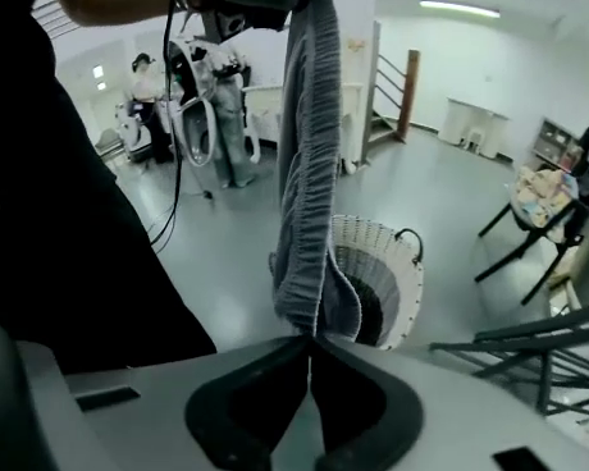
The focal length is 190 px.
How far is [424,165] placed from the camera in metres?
1.83

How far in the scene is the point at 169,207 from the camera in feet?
5.21

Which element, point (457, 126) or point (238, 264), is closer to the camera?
point (238, 264)

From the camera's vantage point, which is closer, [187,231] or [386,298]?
[386,298]

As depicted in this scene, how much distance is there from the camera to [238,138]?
1399mm

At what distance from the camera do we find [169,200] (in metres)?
1.69

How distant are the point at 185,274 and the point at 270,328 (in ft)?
1.98

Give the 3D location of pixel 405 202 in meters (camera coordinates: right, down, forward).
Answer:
(0.848, -0.259, 1.336)

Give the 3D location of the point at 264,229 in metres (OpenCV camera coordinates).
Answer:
(-0.193, -0.037, 1.237)

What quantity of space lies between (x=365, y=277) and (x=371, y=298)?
0.304 feet

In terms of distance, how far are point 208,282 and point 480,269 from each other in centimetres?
156.4

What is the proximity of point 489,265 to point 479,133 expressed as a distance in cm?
283.7

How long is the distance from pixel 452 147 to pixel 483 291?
279.4 centimetres

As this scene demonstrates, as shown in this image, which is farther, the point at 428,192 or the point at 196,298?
the point at 428,192

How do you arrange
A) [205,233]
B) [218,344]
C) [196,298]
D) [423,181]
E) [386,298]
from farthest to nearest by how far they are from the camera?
[423,181] > [205,233] > [196,298] > [218,344] > [386,298]

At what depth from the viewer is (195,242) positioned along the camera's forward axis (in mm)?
1209

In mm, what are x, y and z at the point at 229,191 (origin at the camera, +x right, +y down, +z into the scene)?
(-562, -382, 1637)

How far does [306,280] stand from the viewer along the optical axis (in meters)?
0.11

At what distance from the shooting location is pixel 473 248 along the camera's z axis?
949 mm

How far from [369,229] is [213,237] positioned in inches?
38.80

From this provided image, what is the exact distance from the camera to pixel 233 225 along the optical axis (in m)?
1.29

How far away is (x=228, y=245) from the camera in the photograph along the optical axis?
3.818 ft

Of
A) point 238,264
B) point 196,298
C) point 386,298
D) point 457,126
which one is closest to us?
point 386,298
